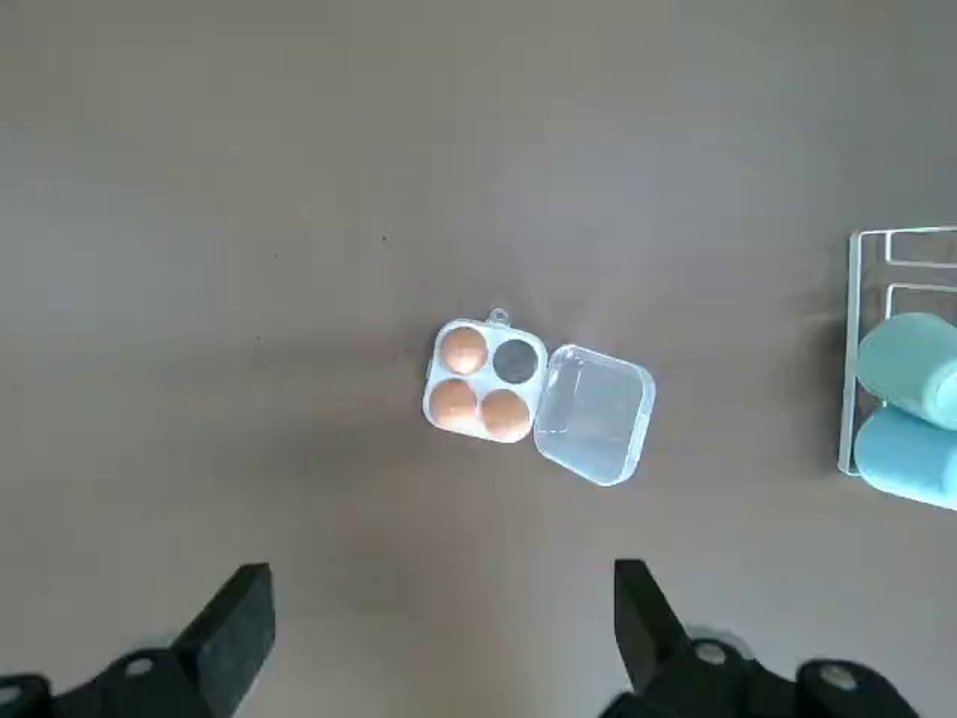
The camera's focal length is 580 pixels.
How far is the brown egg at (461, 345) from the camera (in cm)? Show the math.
Physical size ≈ 4.1 cm
Edges: (453, 329), (474, 371)
Size in pixels = √((474 − 453)² + (371 − 329)²) = 47 px
Distance = focal length × physical size ÷ size in pixels = 580 × 4.1 ÷ 47 = 50.6 cm
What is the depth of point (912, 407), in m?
0.422
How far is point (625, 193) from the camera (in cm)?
52.6
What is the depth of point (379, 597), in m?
0.589
